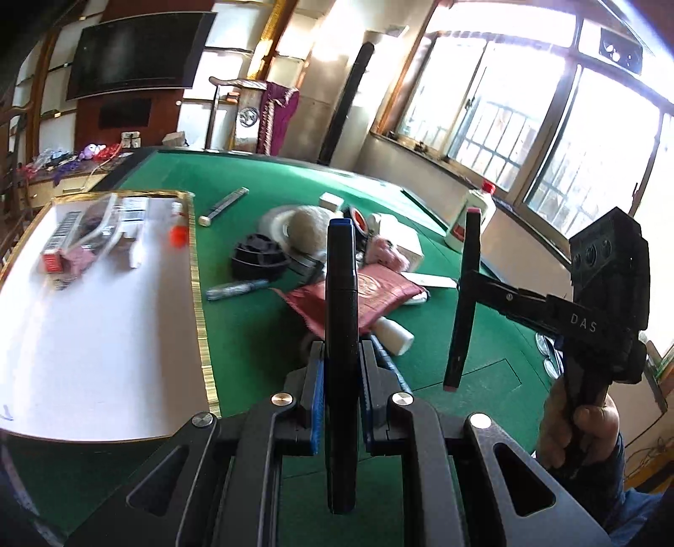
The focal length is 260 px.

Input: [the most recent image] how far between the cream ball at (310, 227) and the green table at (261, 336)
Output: Estimated: 0.146m.
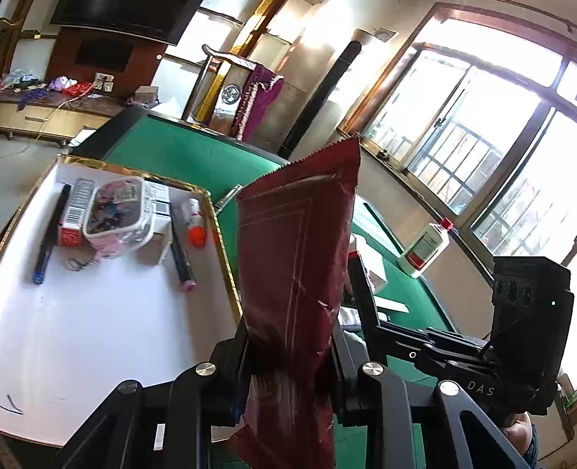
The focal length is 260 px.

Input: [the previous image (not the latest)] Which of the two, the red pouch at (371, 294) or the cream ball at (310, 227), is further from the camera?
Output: The more distant is the cream ball.
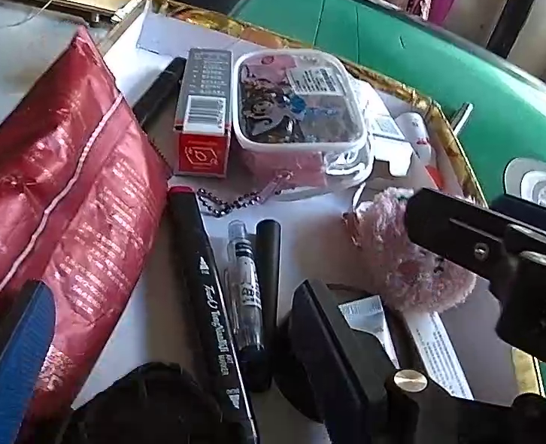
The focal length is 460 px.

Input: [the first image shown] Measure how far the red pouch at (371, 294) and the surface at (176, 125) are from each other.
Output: Just about 2.214m.
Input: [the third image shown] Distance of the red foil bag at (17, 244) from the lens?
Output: Somewhere near 0.106m.
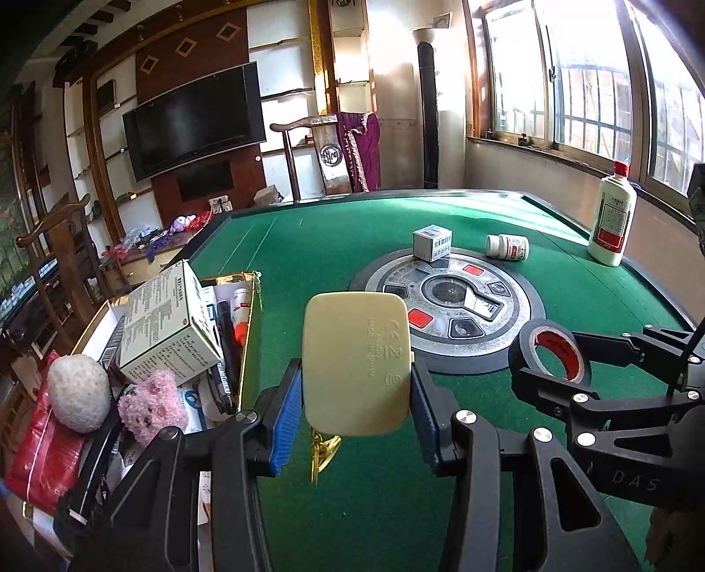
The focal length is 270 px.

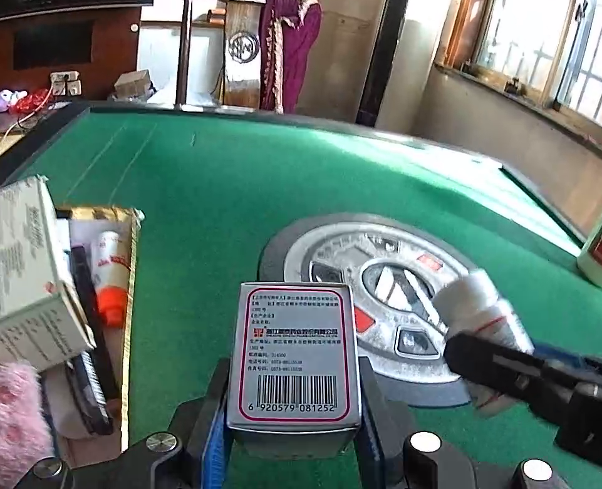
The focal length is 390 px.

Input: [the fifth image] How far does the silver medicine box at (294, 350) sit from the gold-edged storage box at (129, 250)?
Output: I'd say 0.173m.
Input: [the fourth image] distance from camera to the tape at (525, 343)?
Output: The depth is 0.134m.
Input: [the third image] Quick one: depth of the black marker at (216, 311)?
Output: 0.160m.
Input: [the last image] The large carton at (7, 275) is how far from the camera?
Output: Around 0.125m.
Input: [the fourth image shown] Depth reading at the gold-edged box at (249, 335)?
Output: I'd estimate 0.204m.
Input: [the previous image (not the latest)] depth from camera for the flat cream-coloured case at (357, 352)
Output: About 0.103m.
